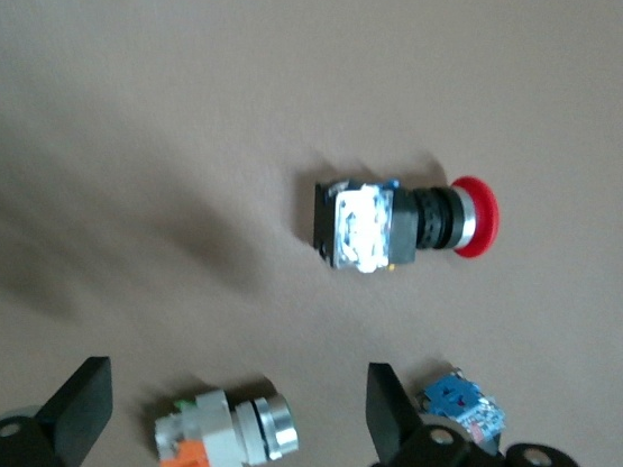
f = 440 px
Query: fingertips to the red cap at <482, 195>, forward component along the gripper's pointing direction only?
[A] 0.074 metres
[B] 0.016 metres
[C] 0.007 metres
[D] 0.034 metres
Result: D
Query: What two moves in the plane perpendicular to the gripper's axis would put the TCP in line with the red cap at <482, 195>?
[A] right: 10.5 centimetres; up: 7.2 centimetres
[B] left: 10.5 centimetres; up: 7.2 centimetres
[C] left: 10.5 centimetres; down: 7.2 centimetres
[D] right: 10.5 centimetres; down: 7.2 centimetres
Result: A
